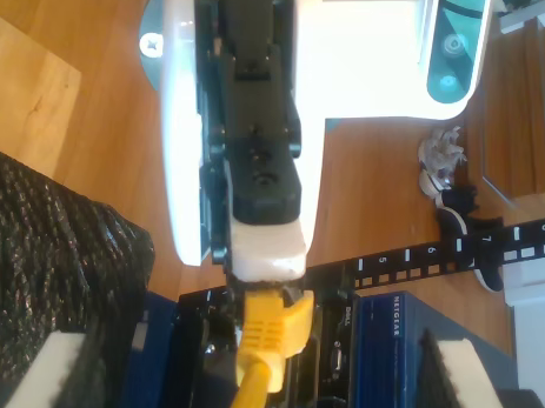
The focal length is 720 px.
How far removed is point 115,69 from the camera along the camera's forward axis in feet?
6.131

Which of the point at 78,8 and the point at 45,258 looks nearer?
the point at 45,258

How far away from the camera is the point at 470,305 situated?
8.985 ft

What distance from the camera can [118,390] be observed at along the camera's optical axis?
606 millimetres

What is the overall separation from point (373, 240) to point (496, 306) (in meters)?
0.717

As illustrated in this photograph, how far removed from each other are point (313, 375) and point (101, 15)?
1.517m

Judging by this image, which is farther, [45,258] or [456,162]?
[456,162]

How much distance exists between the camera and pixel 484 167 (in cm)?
318.6

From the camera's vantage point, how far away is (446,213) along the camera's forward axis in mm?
2931

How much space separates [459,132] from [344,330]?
286.7 cm

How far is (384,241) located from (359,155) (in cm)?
32.3

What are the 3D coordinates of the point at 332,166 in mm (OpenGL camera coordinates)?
(204, 128, -2433)

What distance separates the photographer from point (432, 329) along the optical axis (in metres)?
0.585

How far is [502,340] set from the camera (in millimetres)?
2889

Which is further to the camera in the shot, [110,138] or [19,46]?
[110,138]

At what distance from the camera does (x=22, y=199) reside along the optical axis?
55.3 cm

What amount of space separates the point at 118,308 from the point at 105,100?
1294mm

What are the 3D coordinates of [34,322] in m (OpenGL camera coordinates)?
(-0.179, -0.089, -0.544)

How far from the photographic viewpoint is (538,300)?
9.562 feet

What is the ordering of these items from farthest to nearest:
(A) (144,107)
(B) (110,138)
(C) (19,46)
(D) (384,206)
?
(D) (384,206)
(A) (144,107)
(B) (110,138)
(C) (19,46)

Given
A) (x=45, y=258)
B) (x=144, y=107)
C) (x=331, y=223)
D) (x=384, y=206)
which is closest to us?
(x=45, y=258)

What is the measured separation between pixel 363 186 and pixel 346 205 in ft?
0.487

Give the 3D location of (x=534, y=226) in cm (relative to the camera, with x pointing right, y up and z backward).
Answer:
(18.7, -1.6, -51.7)
